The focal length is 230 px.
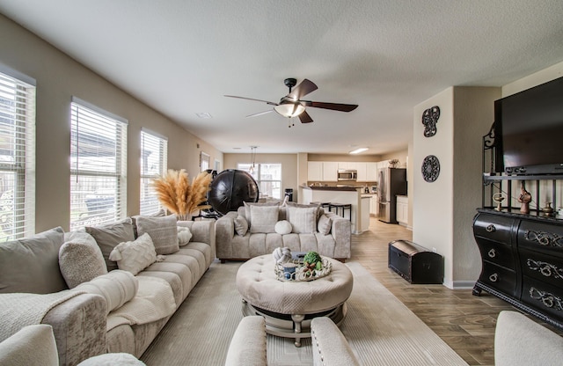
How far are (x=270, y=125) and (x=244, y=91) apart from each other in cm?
171

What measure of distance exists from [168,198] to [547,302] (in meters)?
4.14

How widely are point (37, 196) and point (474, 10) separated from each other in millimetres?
3540

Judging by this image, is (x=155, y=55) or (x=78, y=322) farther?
(x=155, y=55)

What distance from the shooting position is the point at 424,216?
10.6ft

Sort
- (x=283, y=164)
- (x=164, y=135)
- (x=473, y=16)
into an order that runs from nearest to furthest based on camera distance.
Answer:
(x=473, y=16), (x=164, y=135), (x=283, y=164)

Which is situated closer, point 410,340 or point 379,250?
point 410,340

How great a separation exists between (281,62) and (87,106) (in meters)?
2.05

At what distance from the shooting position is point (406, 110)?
365cm

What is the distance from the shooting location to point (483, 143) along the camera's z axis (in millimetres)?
2744

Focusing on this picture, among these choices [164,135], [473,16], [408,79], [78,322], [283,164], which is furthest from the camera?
[283,164]

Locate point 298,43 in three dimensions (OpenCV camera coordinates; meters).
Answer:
(0.14, -1.16, 1.93)

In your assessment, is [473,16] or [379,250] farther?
[379,250]

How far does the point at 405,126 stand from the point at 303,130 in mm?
2046

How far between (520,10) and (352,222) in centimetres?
455

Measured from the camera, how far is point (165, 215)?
392 cm

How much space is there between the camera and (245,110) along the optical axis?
3.72m

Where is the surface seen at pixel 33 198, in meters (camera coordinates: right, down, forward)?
(-2.00, 0.12, 1.87)

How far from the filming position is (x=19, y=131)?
1807 millimetres

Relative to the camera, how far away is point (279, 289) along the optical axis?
1763mm

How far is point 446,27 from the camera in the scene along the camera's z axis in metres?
1.71

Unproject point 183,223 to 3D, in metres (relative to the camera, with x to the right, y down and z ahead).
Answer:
(-1.31, 0.55, 3.10)

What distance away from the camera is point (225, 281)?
2.89 m
